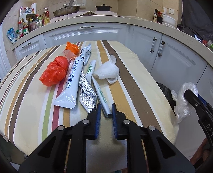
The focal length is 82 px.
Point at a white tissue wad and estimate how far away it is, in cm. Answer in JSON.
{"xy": [108, 72], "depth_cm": 15.5}
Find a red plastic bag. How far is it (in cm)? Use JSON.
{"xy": [54, 73], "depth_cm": 13.2}
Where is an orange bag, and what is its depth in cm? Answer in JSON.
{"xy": [72, 48], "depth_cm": 24.2}
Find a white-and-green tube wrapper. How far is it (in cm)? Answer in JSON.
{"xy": [101, 96], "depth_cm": 13.3}
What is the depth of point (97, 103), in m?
0.132
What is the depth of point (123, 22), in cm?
58.5
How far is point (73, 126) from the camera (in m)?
0.071
